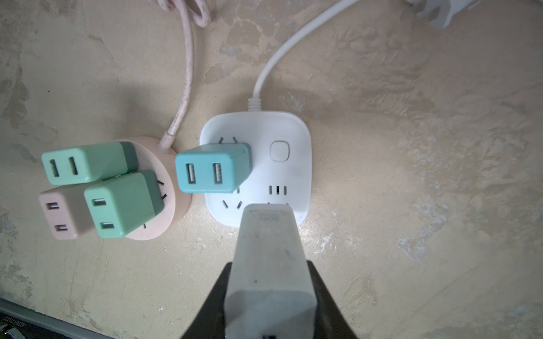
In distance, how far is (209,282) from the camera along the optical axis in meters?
0.236

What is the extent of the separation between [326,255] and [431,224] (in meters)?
0.101

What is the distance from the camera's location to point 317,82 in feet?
0.550

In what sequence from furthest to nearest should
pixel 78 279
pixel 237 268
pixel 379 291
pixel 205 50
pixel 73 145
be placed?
pixel 78 279 > pixel 73 145 > pixel 379 291 > pixel 205 50 > pixel 237 268

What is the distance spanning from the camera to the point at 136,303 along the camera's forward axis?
10.52 inches

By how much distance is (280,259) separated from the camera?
0.075 m

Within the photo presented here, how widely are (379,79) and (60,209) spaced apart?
275 millimetres

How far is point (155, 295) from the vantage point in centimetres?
25.7

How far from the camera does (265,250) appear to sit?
80 mm

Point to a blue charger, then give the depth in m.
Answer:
(211, 168), 0.119 m

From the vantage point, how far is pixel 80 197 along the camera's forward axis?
0.515 ft

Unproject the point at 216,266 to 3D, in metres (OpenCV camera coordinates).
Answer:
(-0.063, 0.112, 0.230)

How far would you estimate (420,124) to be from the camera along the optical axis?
0.531 feet

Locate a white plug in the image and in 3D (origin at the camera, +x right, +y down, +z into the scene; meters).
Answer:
[268,234], at (0.000, 0.030, 0.090)

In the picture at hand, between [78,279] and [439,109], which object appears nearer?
[439,109]

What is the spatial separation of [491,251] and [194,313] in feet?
1.086

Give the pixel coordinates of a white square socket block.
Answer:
(293, 132)

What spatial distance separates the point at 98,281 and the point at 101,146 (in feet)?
0.766

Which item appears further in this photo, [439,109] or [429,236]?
[429,236]

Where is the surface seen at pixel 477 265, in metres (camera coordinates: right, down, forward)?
(0.196, 0.087, 0.179)
